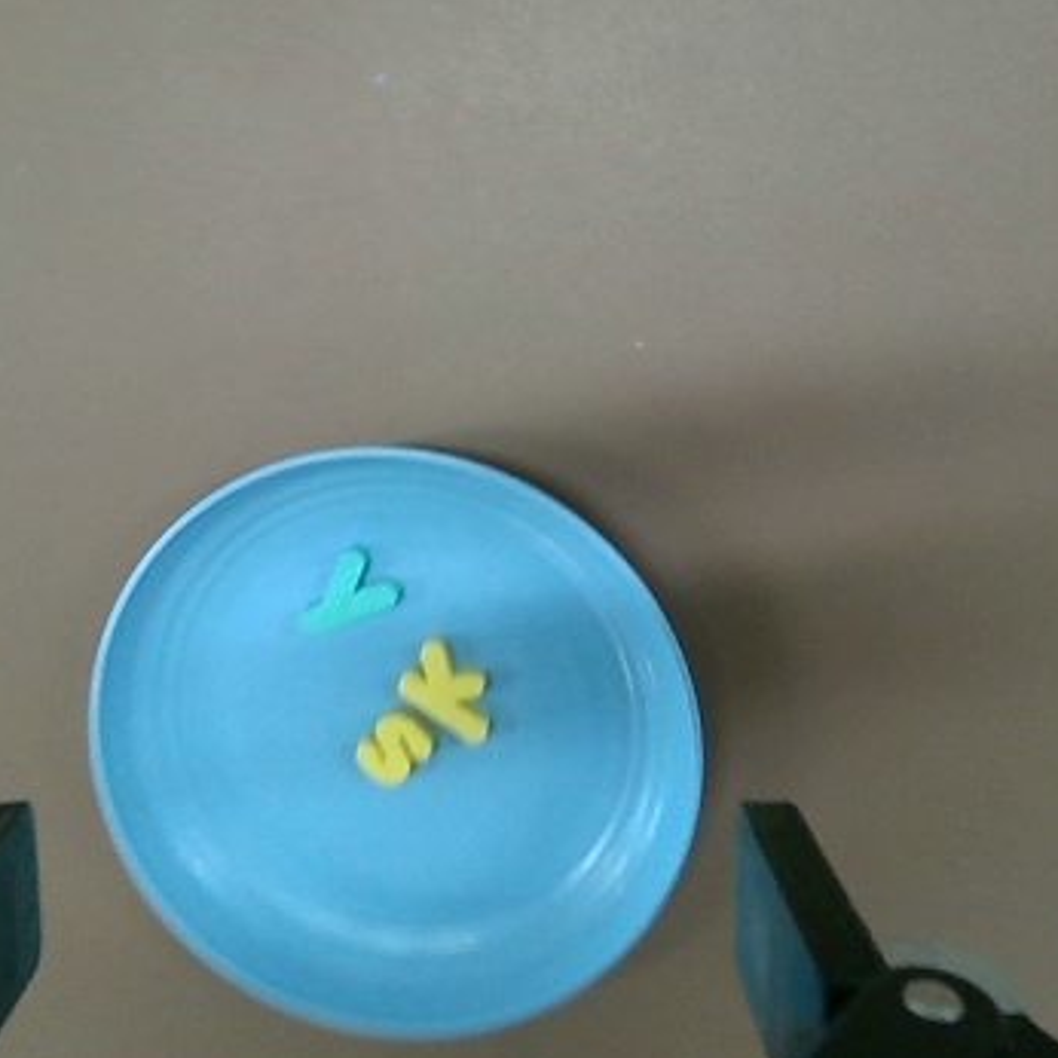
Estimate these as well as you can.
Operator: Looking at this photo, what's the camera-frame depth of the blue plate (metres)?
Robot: 0.400 m
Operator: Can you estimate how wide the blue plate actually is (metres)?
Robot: 0.195 m
